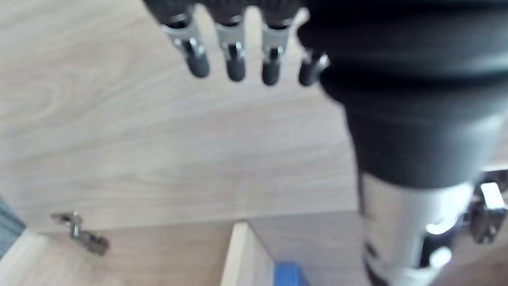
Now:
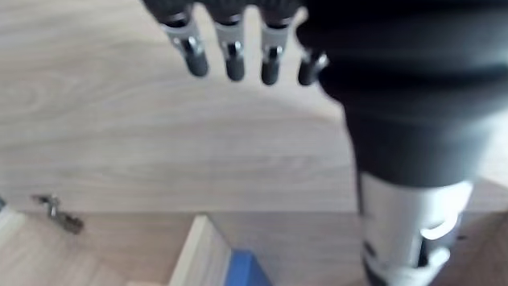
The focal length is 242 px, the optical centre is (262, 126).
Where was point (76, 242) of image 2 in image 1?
[101, 264]
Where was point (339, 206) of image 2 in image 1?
hidden
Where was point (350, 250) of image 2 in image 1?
hidden
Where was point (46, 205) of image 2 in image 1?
[68, 225]
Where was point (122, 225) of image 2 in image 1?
[152, 240]
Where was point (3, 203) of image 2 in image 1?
[23, 225]
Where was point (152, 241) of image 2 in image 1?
[185, 257]
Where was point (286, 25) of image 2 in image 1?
on the gripper
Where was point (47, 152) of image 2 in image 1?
[66, 163]
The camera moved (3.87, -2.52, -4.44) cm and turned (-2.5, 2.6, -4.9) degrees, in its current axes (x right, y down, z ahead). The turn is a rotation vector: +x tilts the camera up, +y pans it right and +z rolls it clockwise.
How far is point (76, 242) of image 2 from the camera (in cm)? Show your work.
Match in image 1: (101, 264)
Lens distortion: small
With the camera's turn undone = (101, 264) rotated by (2.5, -2.6, 4.9) degrees = (78, 240)
Parallax in x = 78 - 76 = 2 px, too small to triangulate
Depth ≈ 50.2 cm
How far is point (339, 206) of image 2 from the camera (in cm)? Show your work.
Match in image 1: hidden, so can't triangulate
Depth ≈ 26.8 cm
